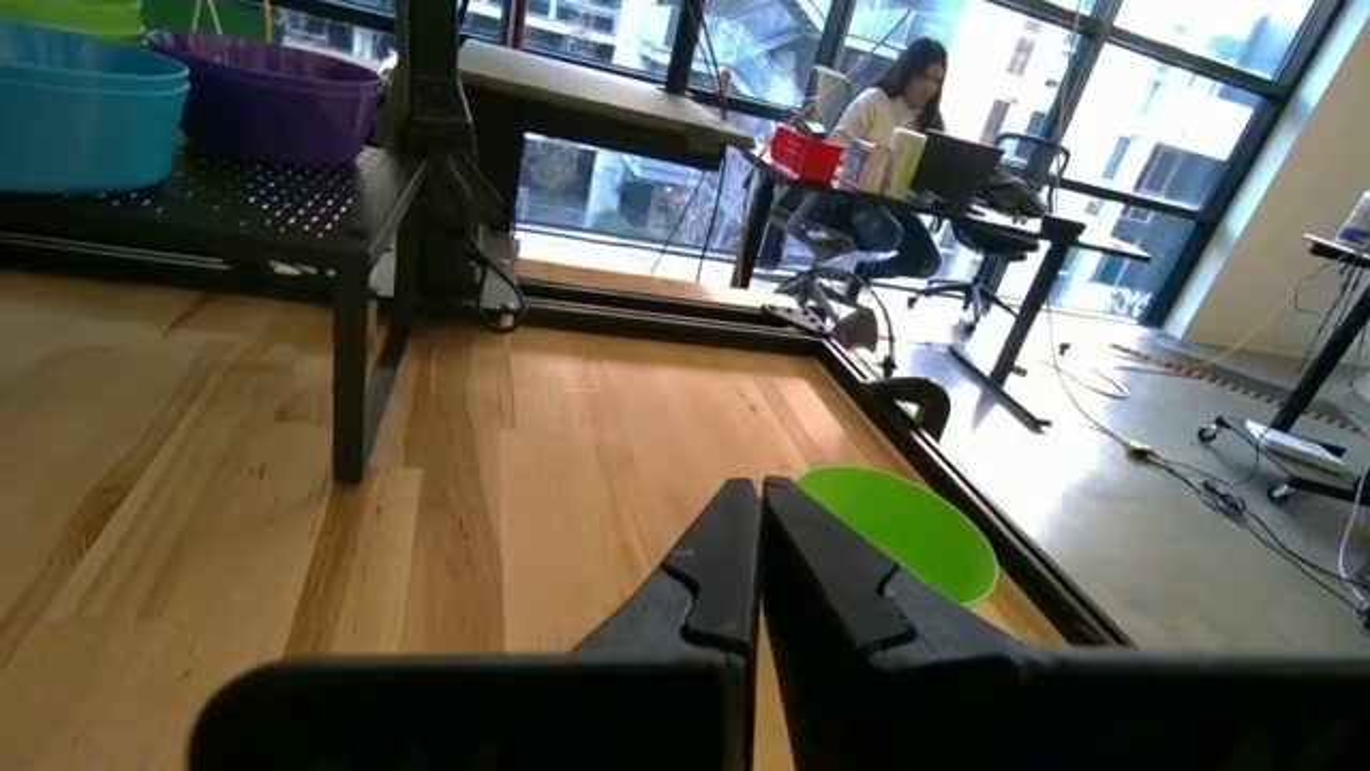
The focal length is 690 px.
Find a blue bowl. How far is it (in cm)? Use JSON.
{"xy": [93, 138], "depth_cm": 28.4}
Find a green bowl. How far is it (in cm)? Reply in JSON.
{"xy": [887, 506], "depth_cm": 43.2}
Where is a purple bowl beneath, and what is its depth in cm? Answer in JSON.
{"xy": [260, 121], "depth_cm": 38.5}
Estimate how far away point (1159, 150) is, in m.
4.13
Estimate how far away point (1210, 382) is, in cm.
421.8
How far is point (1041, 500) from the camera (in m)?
2.44
